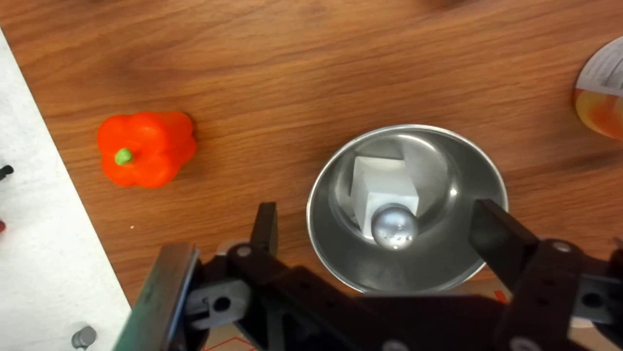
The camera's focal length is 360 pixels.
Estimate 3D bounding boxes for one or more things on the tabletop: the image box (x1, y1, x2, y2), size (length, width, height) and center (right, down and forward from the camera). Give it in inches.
orange bell pepper: [97, 112, 196, 188]; [1.7, 1.5, 2.8]; [-4.0, -0.8, 9.0] in

